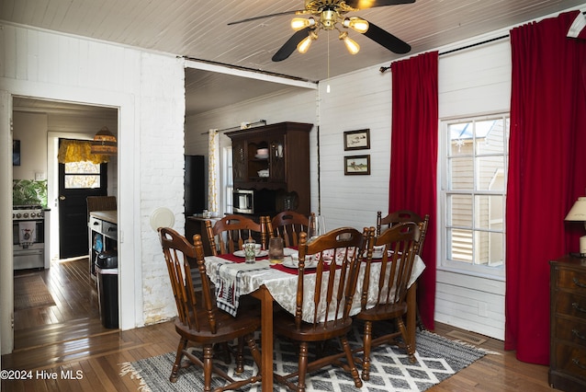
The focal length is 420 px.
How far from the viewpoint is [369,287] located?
9.53 feet

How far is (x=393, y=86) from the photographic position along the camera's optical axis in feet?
13.9

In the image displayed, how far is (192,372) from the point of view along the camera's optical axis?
293 centimetres

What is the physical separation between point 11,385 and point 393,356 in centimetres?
264

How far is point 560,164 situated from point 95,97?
147 inches

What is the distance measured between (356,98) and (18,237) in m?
5.31

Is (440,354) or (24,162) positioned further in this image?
(24,162)

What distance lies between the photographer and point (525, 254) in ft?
10.6

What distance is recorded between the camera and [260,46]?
12.9 feet

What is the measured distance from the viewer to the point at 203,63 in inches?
171

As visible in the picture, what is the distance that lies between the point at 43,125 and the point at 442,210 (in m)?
6.48

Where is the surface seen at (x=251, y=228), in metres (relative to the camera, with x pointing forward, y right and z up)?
(3.46, -0.34, -0.27)

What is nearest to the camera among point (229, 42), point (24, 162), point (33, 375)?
point (33, 375)

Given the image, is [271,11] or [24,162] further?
[24,162]

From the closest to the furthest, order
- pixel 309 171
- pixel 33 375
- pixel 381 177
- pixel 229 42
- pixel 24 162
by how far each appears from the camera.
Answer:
pixel 33 375 < pixel 229 42 < pixel 381 177 < pixel 309 171 < pixel 24 162

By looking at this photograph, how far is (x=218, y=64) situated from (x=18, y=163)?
14.4ft

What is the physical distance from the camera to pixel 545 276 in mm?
3146

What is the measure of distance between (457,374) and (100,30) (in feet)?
12.4

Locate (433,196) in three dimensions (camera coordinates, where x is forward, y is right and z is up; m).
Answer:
(3.91, 1.29, 0.00)

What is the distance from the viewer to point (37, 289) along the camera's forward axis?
5.26 metres

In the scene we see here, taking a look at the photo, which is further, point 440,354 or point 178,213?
point 178,213

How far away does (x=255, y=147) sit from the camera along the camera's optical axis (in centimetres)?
579

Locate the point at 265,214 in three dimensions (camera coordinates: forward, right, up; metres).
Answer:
(5.57, -0.36, -0.25)
